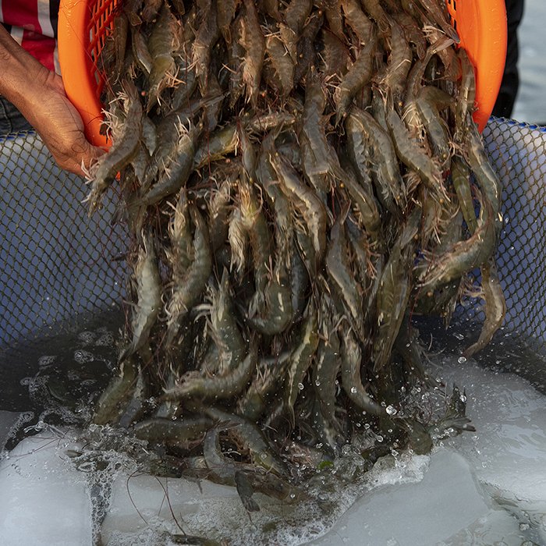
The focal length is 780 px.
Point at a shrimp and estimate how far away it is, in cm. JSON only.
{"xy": [394, 292], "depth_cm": 70.4}
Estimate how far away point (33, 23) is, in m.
0.945
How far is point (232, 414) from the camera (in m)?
0.725
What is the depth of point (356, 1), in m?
0.716
